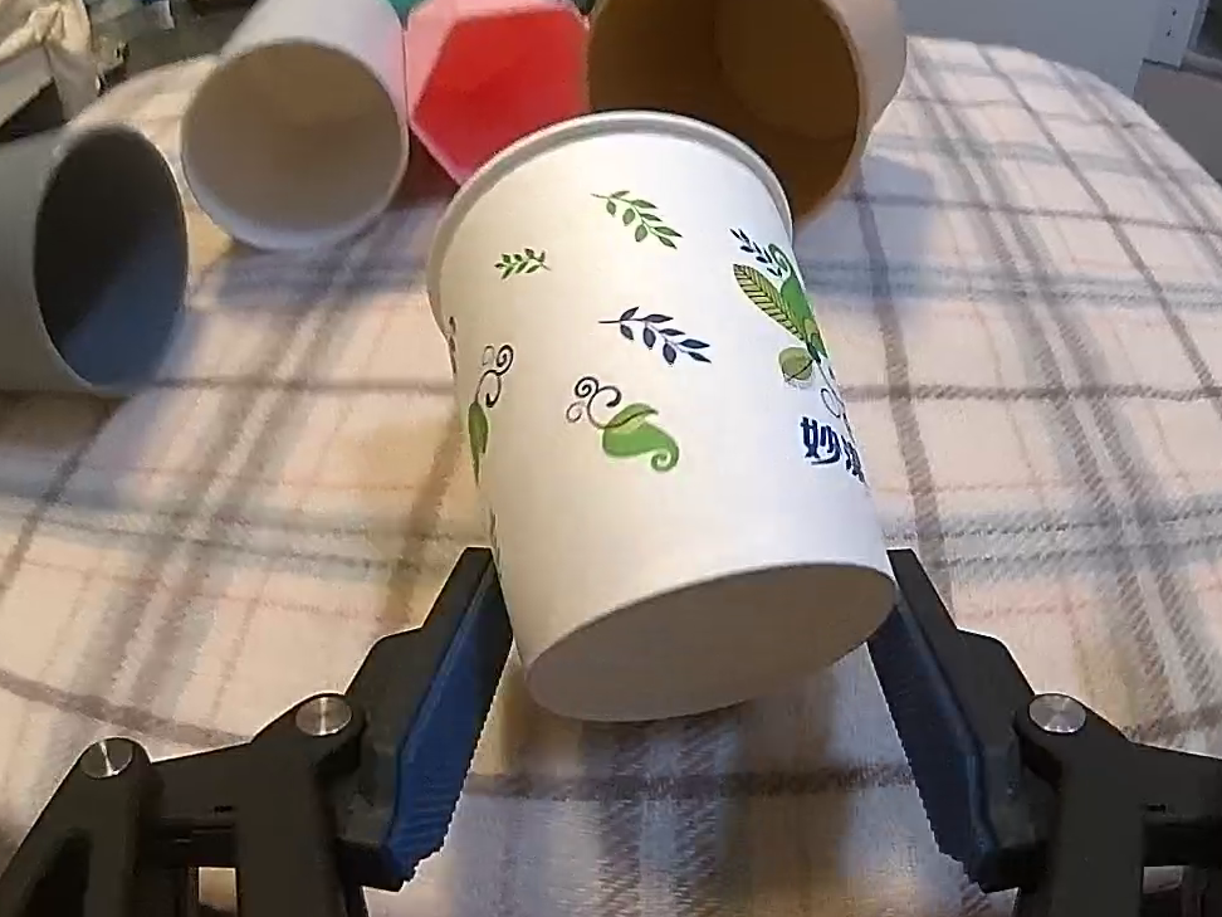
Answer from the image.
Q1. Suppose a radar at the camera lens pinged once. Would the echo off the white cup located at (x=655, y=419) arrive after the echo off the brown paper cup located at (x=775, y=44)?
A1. no

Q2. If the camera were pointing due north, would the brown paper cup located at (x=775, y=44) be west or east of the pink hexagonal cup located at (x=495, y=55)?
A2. east

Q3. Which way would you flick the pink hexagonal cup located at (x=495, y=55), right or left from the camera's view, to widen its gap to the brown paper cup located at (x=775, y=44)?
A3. left

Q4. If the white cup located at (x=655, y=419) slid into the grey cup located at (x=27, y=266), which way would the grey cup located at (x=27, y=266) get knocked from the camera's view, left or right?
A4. left

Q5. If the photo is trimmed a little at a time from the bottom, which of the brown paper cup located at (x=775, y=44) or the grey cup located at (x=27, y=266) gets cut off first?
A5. the grey cup

